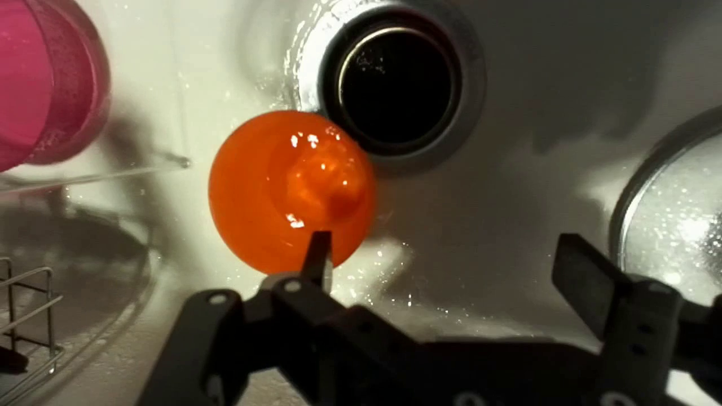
depth reading for pixel (x=87, y=241): 0.30 meters
the drain seen at (x=395, y=84) z distance from camera: 0.25 meters
pixel (x=207, y=33) to the drain seen at (x=395, y=84) dist: 0.12 meters
camera range to pixel (x=130, y=65): 0.27 meters
foreground pick, pixel (x=146, y=218) vs pixel (x=647, y=298): Pixel (x=647, y=298)
pixel (x=22, y=304) camera distance: 0.31 meters
line length pixel (x=87, y=241) to pixel (x=130, y=65): 0.13 meters
camera depth of pixel (x=207, y=33): 0.26 meters
